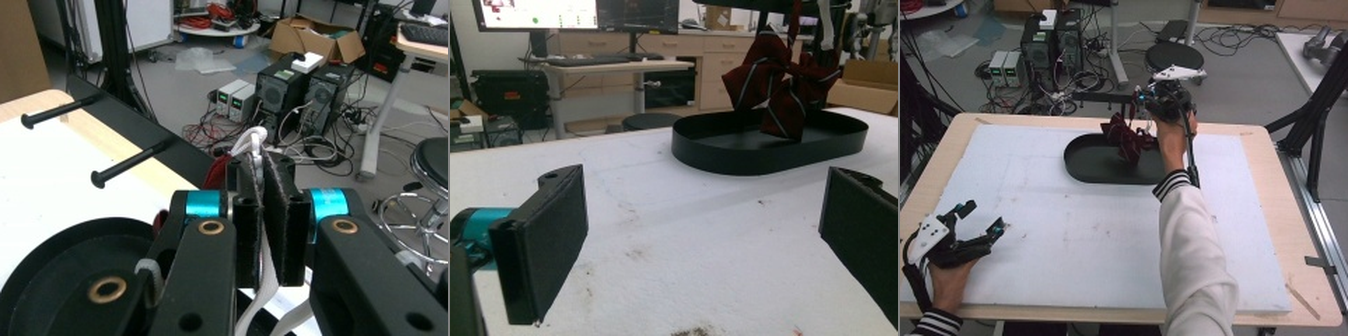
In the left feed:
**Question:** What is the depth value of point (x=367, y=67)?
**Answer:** 241.9 cm

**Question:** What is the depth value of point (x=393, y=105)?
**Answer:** 208.1 cm

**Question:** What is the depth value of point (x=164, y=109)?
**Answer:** 178.5 cm

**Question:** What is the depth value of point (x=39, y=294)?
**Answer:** 27.6 cm

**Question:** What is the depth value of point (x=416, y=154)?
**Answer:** 92.0 cm

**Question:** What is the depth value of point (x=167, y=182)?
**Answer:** 41.4 cm

